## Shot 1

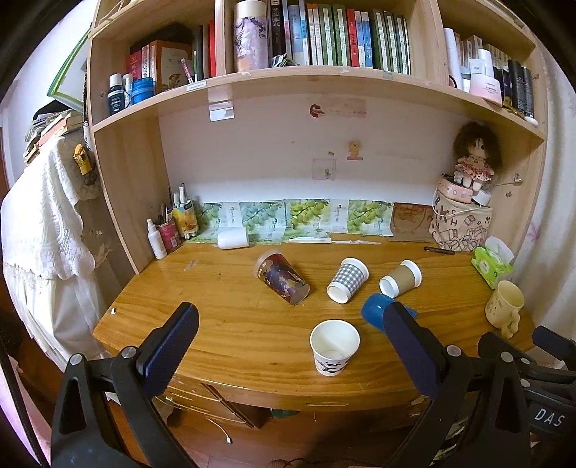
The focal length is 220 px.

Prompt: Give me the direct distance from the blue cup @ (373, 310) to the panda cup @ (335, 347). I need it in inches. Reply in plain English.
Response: 4.7 inches or so.

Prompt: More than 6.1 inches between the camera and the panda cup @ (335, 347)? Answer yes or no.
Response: yes

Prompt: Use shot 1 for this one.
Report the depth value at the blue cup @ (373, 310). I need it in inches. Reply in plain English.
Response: Estimated at 14.8 inches.

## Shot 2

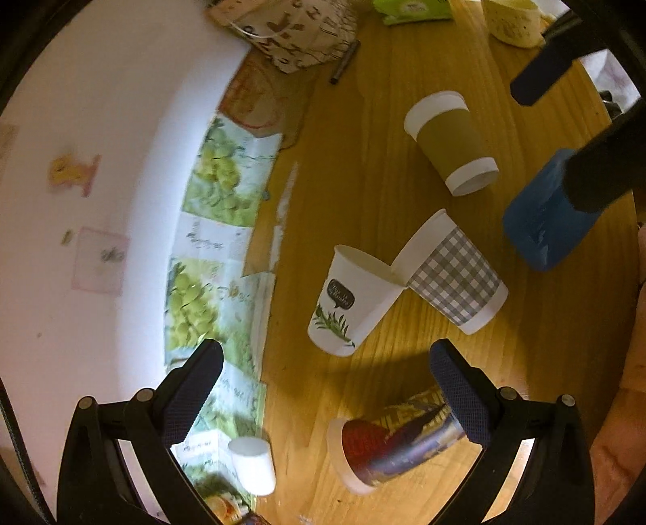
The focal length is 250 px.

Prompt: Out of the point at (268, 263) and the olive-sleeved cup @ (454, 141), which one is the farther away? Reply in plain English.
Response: The point at (268, 263) sits farther back.

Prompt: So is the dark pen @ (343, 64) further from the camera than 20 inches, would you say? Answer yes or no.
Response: no

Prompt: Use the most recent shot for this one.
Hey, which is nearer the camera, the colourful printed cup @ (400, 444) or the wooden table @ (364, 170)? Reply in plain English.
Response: It looks like the colourful printed cup is nearer.

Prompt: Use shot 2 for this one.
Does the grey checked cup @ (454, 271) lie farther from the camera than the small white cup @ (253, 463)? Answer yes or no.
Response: no

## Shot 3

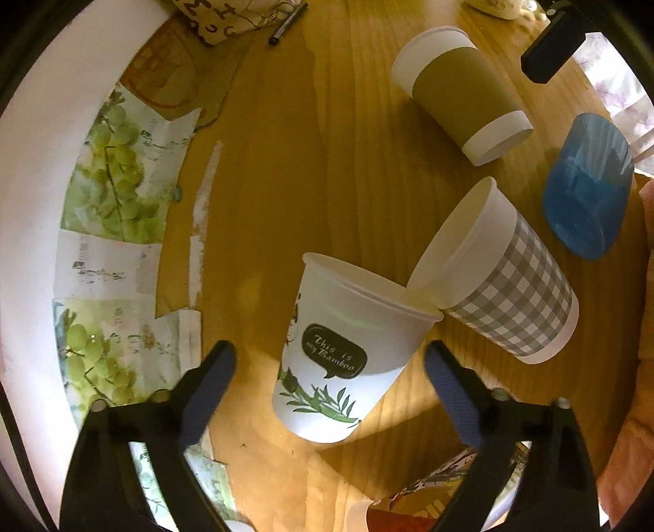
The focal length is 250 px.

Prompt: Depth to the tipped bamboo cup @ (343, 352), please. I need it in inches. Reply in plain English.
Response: I'd say 3.7 inches.

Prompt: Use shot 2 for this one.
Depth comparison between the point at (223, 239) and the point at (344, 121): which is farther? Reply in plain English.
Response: The point at (223, 239), it's more distant.

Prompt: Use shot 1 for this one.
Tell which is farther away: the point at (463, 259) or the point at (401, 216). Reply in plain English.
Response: The point at (401, 216) is the more distant one.

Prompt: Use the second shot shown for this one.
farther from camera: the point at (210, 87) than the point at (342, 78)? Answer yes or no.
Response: no

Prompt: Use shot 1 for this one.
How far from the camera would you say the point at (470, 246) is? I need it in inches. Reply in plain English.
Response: I'd say 21.6 inches.

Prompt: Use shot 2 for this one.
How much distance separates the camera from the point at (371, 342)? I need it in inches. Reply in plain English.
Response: That's 9.7 inches.

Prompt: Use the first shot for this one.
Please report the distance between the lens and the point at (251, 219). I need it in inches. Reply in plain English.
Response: It's about 29.7 inches away.

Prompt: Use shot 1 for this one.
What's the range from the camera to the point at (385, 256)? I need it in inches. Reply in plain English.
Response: The camera is 23.1 inches from the point at (385, 256).

